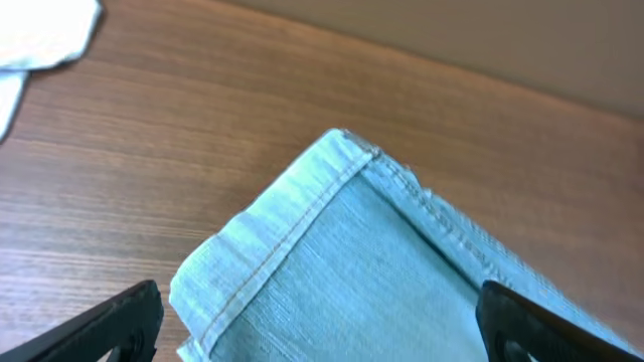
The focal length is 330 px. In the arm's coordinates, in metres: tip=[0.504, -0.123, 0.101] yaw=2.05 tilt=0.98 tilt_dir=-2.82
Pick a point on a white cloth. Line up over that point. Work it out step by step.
White cloth: at (45, 25)
Spot straight below the gripper: (274, 329)
Offset right in the image ≈ -0.183 m
Offset up in the image ≈ 0.196 m
Image right, in the arm's axes = (cos(yaw), sin(yaw)) = (cos(2.05), sin(2.05)) = (-0.461, 0.887)
Image up, in the arm's axes = (-sin(yaw), cos(yaw)) = (-0.887, -0.461)
Move = offset right × image right + offset up × image up = -0.183 × (-0.461, 0.887) + 0.196 × (-0.887, -0.461) = (-0.089, -0.253) m
New position = tip + move = (0.504, -0.123) + (-0.089, -0.253) = (0.415, -0.376) m
Length of the move = √((-0.089)² + (-0.253)²) = 0.268 m
Lined up before the move (within 0.02 m)? 0.268 ≥ 0.02, so no
